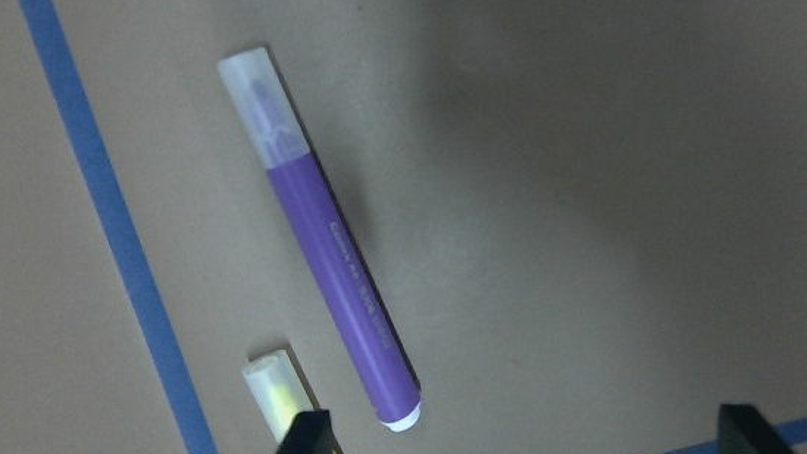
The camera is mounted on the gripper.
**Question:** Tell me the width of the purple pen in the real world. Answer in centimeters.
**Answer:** About 1.5cm.

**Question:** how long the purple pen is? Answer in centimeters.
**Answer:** About 12.8cm.

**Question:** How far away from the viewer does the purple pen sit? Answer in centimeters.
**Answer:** About 20.2cm.

